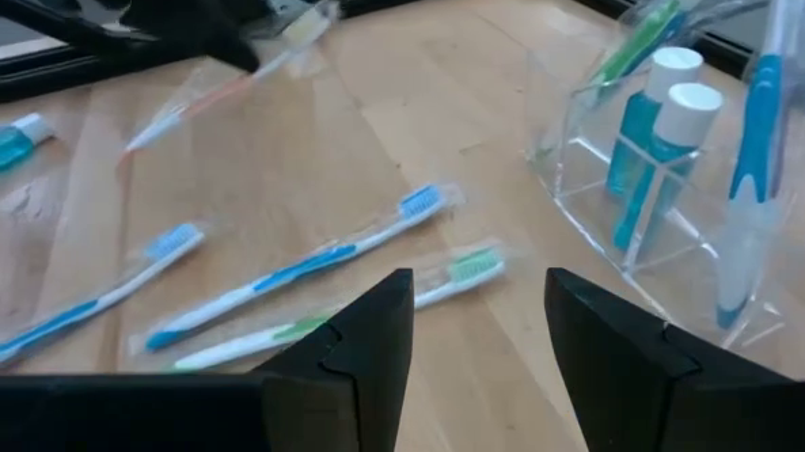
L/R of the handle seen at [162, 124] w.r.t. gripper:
Left
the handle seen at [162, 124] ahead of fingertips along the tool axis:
11.8 in
